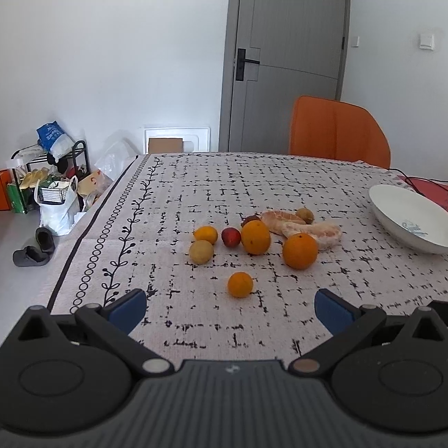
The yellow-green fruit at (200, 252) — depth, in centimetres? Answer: 27.5 centimetres, roughly.
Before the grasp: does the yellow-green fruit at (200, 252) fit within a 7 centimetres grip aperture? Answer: Yep
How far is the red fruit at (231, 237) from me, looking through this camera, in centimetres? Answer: Estimated at 29.8 centimetres.
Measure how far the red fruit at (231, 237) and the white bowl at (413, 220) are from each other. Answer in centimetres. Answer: Straight line: 36.0 centimetres.
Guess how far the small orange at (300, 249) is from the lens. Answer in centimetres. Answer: Its depth is about 27.3 centimetres.
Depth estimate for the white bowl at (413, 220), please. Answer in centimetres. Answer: The camera is 40.0 centimetres from the white bowl at (413, 220).
